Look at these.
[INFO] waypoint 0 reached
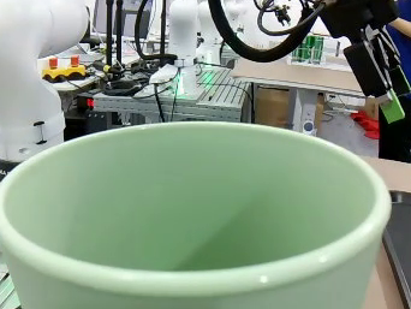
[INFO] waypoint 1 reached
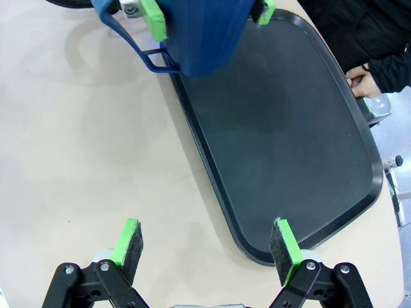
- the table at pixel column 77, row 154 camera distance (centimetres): 23.6
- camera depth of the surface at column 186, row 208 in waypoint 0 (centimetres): 12.7
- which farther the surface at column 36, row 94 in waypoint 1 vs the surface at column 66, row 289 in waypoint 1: surface at column 36, row 94 in waypoint 1
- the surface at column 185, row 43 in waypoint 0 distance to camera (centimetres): 167.7
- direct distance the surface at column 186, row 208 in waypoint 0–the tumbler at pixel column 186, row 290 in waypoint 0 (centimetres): 7.2
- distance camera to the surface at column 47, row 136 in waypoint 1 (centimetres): 23.3
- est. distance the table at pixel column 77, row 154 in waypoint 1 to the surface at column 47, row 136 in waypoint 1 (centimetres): 5.1
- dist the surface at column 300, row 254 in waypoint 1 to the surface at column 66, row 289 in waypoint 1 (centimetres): 10.5
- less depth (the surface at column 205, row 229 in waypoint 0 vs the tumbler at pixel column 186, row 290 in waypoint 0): tumbler at pixel column 186, row 290 in waypoint 0
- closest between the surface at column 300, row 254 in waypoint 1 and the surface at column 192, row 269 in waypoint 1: surface at column 300, row 254 in waypoint 1
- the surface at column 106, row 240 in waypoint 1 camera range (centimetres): 22.2
